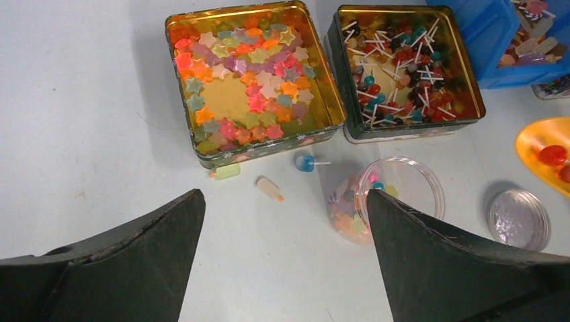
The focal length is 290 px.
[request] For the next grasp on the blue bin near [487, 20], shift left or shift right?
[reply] Right
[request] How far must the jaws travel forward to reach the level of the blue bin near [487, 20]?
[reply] Approximately 274 millimetres
